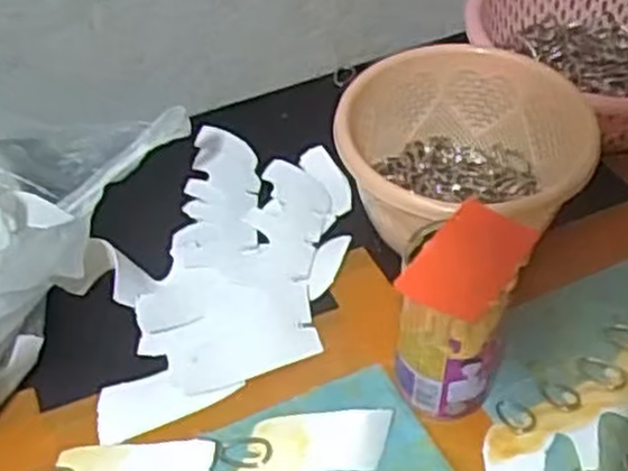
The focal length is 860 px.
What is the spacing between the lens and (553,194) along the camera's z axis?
0.536 m

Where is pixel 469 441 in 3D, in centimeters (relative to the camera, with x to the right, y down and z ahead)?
(9.8, 13.0, 53.6)

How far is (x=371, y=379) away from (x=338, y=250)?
0.110 m

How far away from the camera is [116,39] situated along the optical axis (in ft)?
2.190

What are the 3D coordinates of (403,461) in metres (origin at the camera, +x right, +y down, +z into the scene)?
(0.054, 0.138, 0.521)

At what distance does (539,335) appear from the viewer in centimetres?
58.1

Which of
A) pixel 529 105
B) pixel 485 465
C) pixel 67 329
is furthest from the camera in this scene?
pixel 529 105

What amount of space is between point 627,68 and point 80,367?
1.704 ft

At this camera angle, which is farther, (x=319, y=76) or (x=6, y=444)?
(x=319, y=76)

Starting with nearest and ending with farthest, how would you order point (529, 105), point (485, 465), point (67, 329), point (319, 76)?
point (485, 465) → point (67, 329) → point (529, 105) → point (319, 76)

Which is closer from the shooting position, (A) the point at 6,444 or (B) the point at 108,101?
(A) the point at 6,444

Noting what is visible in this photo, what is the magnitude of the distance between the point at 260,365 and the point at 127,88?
26.5 centimetres

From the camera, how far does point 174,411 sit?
1.788ft

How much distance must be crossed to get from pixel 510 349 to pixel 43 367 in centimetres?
31.1

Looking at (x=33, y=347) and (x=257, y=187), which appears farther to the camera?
(x=257, y=187)

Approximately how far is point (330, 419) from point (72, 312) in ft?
0.654

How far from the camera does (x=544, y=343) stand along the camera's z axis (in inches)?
22.71

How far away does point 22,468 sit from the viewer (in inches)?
20.58

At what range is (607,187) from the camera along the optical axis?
0.652 metres

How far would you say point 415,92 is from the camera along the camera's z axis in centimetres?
64.4

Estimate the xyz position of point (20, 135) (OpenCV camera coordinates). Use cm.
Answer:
(-20.6, -7.1, 61.0)

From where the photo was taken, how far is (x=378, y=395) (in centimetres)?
54.6

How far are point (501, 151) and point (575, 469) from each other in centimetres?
25.4
